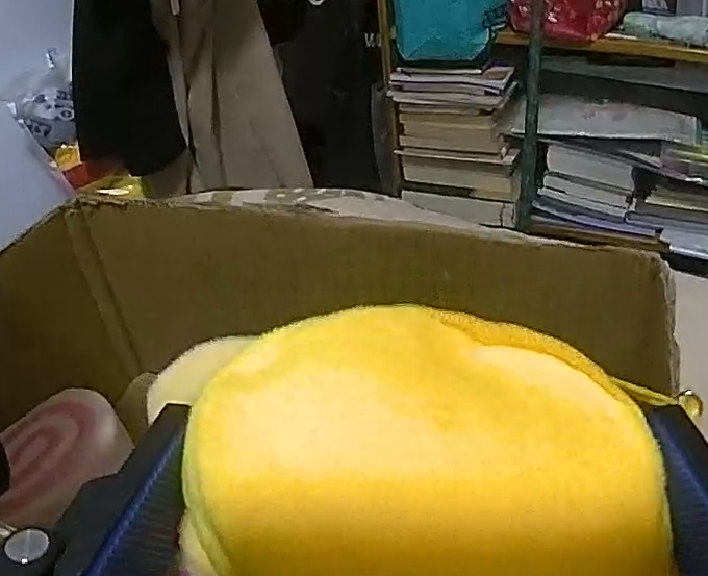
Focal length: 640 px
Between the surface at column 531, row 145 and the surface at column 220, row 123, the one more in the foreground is the surface at column 531, row 145.
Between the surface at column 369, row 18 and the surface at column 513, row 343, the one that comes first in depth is the surface at column 513, row 343.
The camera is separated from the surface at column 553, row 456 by ninety millimetres.
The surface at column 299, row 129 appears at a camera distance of one thousand one hundred four millimetres.
